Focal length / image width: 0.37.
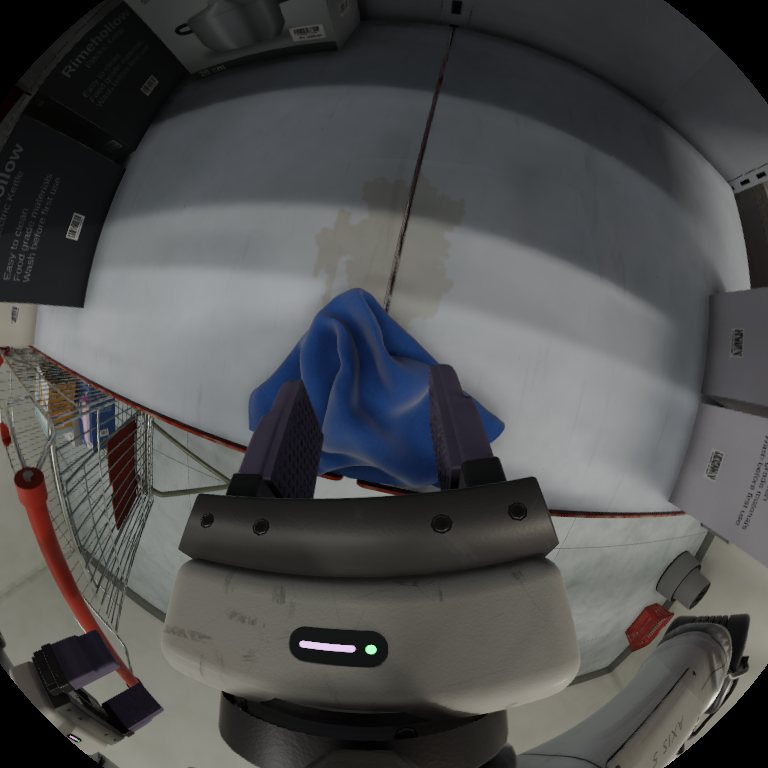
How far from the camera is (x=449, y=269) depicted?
21.5cm

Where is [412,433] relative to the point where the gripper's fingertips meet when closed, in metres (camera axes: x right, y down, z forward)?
(0.028, 0.028, 0.084)

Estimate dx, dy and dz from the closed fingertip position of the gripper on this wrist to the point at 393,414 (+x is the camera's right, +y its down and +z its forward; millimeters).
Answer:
(13, 12, 72)

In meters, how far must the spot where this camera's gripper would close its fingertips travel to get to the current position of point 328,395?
0.083

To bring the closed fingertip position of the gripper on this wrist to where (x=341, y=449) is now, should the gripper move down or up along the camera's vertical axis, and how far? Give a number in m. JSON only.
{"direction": "down", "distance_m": 0.036}

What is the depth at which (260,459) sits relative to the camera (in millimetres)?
86

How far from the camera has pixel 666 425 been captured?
21.3 cm

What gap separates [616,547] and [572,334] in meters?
1.800

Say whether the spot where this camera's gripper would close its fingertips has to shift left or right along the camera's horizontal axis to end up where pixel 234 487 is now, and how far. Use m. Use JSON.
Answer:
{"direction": "left", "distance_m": 0.040}

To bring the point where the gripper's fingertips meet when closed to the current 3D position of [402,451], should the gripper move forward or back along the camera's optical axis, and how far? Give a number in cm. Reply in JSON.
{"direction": "forward", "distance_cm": 7.4}

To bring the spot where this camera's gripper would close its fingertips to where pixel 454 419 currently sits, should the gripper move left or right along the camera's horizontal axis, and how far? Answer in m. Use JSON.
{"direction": "right", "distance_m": 0.029}

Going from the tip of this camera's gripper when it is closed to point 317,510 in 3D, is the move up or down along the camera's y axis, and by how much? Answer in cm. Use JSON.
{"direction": "down", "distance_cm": 2.1}

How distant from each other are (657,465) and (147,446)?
3.519ft

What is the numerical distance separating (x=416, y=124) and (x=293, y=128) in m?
0.128

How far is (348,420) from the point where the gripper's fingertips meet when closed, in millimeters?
54

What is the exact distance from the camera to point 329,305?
0.647 ft

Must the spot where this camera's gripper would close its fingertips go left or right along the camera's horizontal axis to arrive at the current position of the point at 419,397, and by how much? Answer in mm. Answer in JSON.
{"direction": "right", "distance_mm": 31}

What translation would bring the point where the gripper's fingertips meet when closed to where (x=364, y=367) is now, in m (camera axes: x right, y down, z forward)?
(-0.007, -0.021, 0.065)

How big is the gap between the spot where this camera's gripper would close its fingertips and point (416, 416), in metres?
0.089

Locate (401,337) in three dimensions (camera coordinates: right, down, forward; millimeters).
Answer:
(13, -34, 209)
